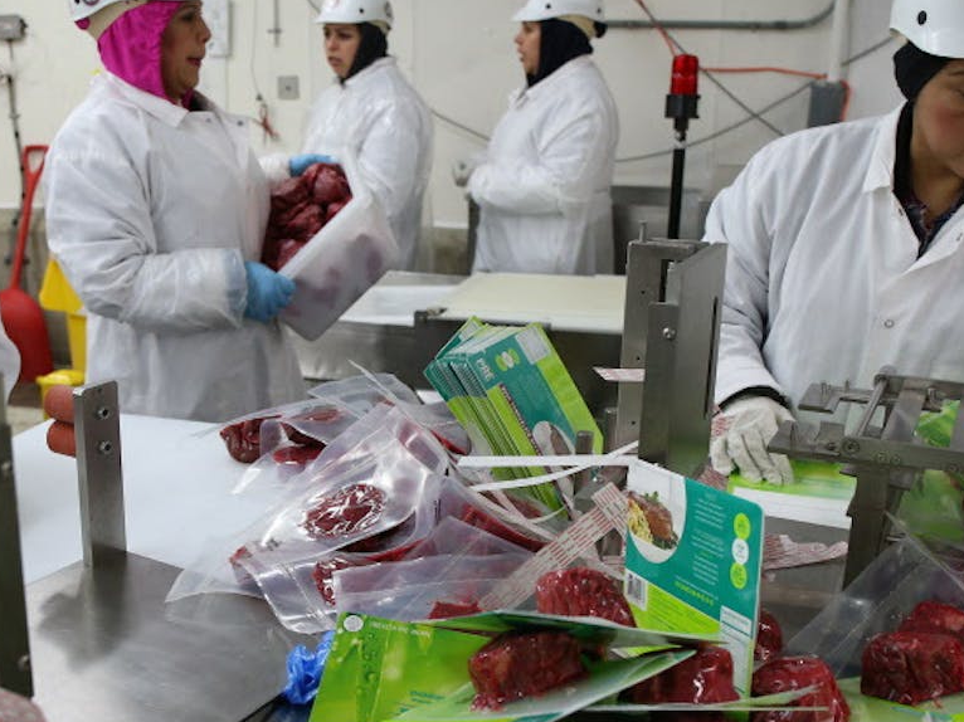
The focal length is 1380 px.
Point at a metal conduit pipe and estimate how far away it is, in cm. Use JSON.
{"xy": [729, 23], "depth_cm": 384.7}
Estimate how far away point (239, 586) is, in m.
1.333
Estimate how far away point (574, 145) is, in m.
3.493
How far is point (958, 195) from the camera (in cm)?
184.1
